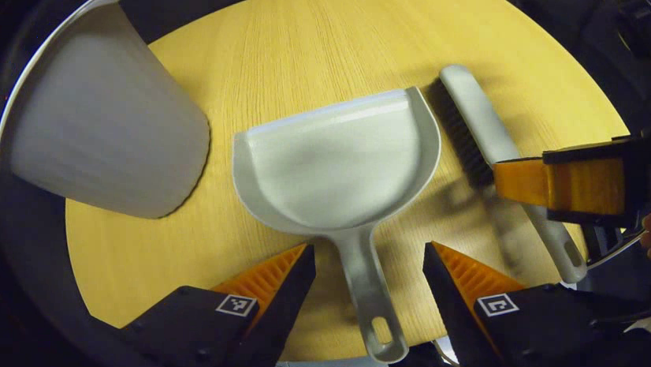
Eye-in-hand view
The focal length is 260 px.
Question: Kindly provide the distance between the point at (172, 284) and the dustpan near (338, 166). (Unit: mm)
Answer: 234 mm.

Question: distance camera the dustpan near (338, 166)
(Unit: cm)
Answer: 21.4 cm.

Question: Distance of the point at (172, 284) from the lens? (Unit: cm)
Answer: 22.0 cm.

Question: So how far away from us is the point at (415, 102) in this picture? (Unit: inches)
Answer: 8.0 in.

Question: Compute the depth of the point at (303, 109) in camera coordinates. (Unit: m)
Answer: 0.241 m.

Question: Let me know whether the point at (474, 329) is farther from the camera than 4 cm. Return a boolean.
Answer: True

